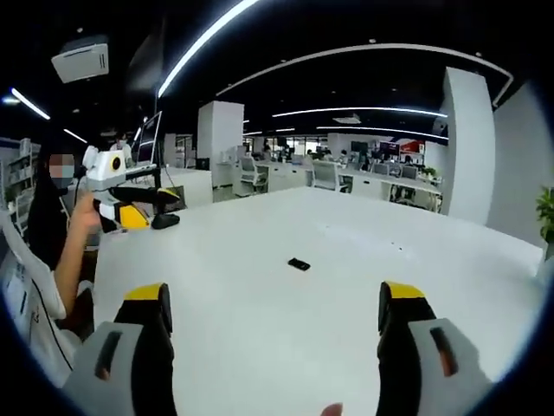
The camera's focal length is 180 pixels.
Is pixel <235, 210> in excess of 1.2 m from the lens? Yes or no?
No.
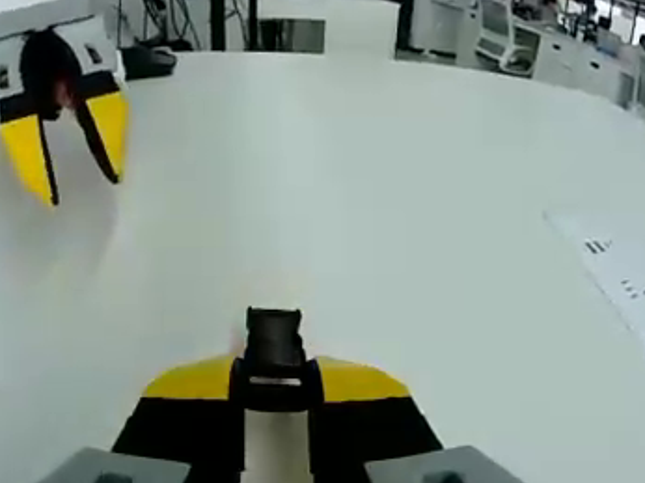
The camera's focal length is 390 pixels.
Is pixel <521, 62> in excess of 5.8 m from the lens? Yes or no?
No.
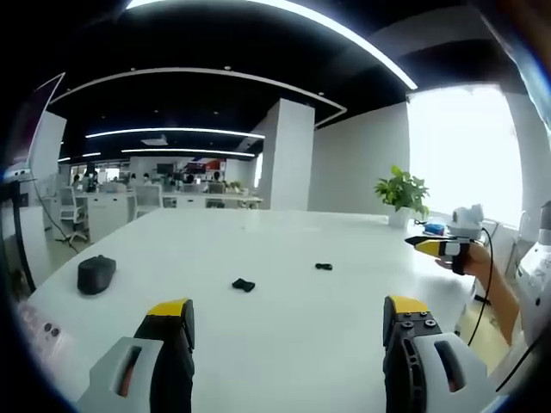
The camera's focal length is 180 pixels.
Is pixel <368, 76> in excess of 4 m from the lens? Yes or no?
No.
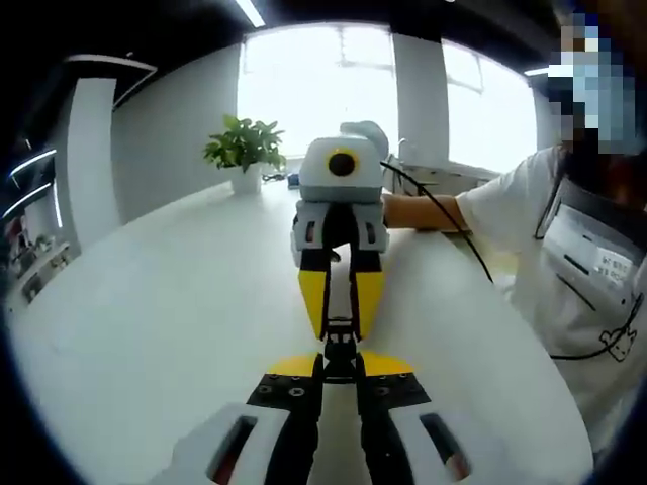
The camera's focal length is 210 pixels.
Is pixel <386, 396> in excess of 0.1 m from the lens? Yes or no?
No.
